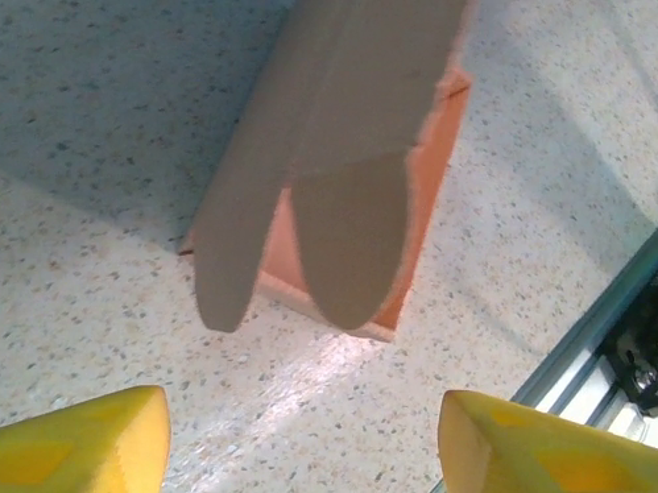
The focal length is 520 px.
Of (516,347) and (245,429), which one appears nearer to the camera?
(245,429)

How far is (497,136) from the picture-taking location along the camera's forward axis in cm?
34.7

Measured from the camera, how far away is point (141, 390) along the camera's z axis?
86 millimetres

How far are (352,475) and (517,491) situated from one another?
0.742 feet

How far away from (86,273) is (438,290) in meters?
0.194

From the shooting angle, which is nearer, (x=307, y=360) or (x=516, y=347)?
(x=307, y=360)

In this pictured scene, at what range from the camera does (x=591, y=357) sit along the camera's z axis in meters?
0.372

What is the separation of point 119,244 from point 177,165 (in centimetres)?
4.6

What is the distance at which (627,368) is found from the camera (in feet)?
1.230

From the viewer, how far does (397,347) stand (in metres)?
0.292

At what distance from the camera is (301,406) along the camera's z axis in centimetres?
26.0

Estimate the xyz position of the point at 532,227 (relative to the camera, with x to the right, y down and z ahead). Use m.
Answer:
(0.137, -0.013, 0.355)

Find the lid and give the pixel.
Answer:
(363,71)

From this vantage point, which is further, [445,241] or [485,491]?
[445,241]

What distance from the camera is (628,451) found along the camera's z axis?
0.071 meters

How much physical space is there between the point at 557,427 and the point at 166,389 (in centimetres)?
18.9

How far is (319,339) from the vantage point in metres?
0.269

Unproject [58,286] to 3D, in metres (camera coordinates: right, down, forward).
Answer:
(-0.114, 0.017, 0.210)
